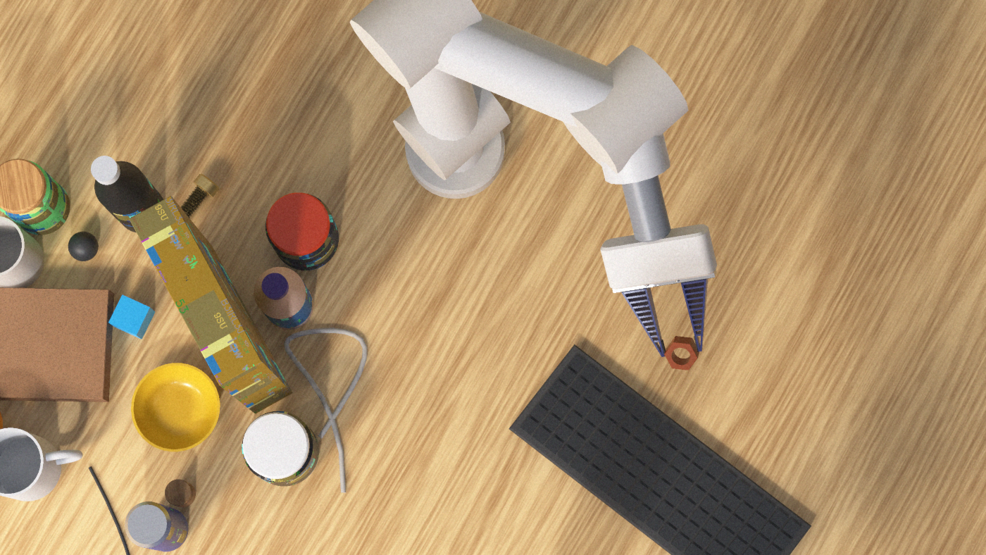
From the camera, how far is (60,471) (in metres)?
2.501

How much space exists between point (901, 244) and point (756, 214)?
0.182 metres

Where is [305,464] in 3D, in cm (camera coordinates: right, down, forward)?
(-22.0, 21.9, 242.0)

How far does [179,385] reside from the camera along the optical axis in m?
2.516

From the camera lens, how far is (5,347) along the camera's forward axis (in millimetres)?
2494

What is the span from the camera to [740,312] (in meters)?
2.526

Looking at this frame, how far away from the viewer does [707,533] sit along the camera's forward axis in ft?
8.098

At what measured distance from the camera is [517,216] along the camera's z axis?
2.550m

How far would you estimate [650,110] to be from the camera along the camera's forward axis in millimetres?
2138

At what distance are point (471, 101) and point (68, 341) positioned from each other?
1.931ft

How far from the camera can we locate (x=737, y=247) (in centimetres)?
254.0

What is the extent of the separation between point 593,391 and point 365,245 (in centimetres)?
33.5

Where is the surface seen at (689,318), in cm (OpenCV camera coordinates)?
(24.0, 5.0, 252.6)

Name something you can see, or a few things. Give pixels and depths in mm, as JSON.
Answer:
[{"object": "jar", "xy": [32, 197], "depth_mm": 2423}]

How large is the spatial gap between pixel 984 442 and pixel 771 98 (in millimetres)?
496
